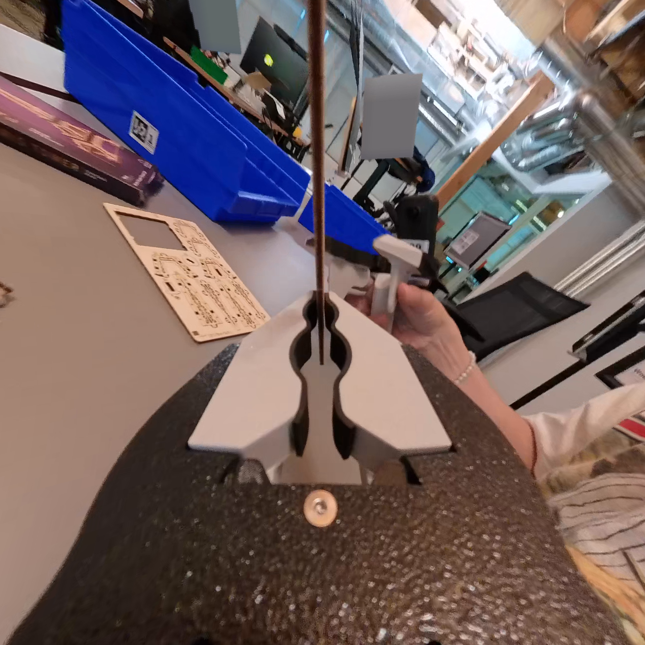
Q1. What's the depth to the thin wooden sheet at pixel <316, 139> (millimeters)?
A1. Approximately 68 mm.

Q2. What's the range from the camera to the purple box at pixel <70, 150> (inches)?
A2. I'd say 9.3 in.

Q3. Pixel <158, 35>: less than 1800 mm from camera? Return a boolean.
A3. False

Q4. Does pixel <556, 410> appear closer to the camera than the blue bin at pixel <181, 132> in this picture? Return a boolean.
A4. False

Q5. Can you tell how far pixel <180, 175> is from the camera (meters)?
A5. I'd estimate 0.342 m.

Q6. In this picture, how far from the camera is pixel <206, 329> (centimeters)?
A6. It's 21.0 cm away.

